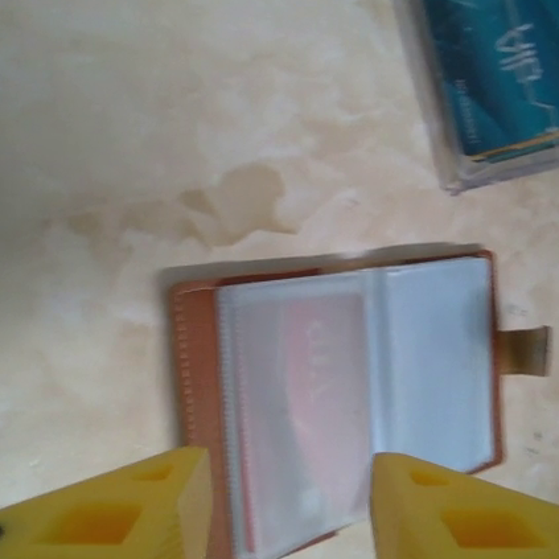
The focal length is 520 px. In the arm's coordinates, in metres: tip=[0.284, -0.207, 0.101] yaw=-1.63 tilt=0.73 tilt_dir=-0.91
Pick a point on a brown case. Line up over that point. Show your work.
Brown case: at (521, 353)
Where the gripper would land: (140, 391)
Gap right in the image ≈ 0.168 m
Gap up in the image ≈ 0.003 m
Image right, in the arm's axes = (cos(yaw), sin(yaw)) = (cos(-1.63), sin(-1.63)) = (-0.059, -0.998)
Image up, in the arm's axes = (-sin(yaw), cos(yaw)) = (0.998, -0.059)
Move = gap right × image right + gap up × image up = 0.168 × (-0.059, -0.998) + 0.003 × (0.998, -0.059) = (-0.007, -0.168) m
Goal = tip + move = (0.284, -0.207) + (-0.007, -0.168) = (0.277, -0.375) m
Distance to move = √((-0.007)² + (-0.168)²) = 0.168 m
Lined up to begin with (within 0.02 m)? 0.168 ≥ 0.02, so no
